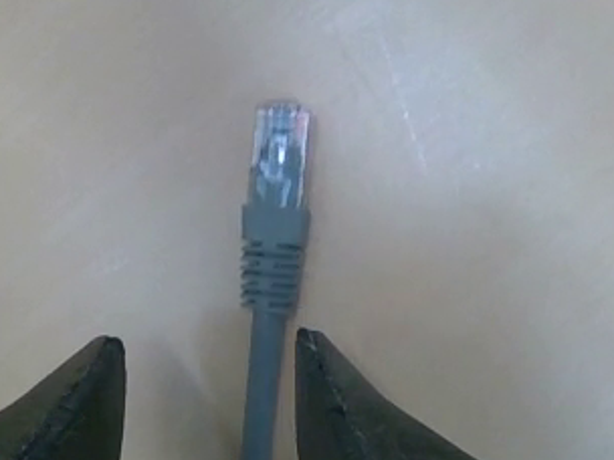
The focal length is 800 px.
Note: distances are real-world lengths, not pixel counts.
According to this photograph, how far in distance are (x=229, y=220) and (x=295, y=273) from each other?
20mm

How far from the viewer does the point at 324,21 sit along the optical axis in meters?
0.172

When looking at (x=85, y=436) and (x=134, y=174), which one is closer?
(x=85, y=436)

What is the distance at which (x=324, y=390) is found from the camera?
111 millimetres

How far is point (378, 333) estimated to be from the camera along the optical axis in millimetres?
168

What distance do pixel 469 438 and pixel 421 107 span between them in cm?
6.9

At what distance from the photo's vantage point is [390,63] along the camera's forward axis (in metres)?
0.170

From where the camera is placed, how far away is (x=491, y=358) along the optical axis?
0.165m

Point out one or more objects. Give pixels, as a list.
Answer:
- cable [265, 426]

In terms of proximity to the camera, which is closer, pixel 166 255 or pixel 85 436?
pixel 85 436

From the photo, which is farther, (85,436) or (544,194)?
(544,194)

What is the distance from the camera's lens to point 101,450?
117mm

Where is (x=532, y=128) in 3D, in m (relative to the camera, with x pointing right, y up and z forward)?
(0.045, 0.020, 0.166)

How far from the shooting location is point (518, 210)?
165 millimetres

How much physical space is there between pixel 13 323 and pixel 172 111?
61 millimetres

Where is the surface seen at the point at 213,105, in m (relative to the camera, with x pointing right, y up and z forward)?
(-0.021, 0.027, 0.175)

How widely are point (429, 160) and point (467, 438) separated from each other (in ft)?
0.189

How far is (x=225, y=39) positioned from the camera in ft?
0.574
